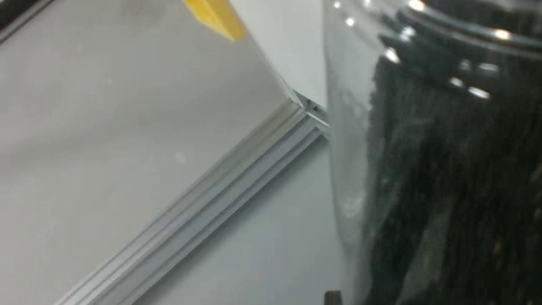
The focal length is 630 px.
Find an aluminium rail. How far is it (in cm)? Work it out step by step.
Location: (158, 257)
Opposite edges: (132, 241), (162, 276)
Apparent span = √((162 − 132)² + (276 − 241)²) = 46 px
Real span ≈ 7.1 cm
Distance = focal length × real span / apparent span = 630 × 7.1 / 46 = 97.2 cm
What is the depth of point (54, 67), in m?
1.49
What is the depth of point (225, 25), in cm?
94.5
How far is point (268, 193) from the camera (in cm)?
102.2
